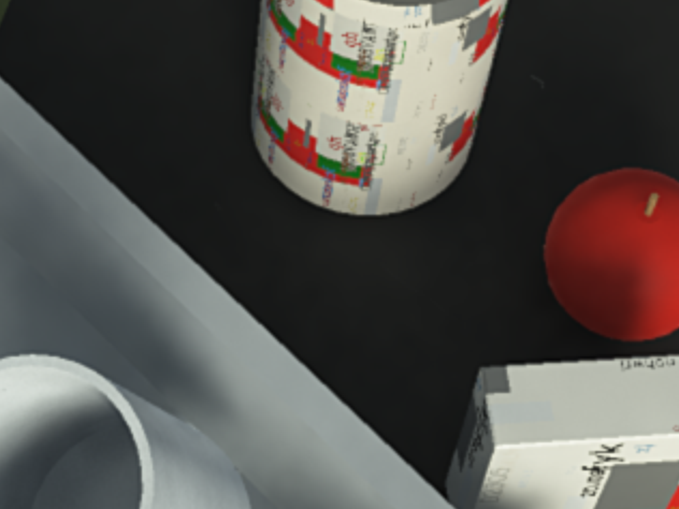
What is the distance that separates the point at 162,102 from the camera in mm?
785

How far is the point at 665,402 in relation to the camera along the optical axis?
25.28 inches

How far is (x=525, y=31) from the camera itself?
0.817m

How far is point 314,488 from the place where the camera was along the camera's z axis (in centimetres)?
66.5

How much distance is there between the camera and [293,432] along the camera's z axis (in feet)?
2.135

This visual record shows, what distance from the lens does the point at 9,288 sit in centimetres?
73.5
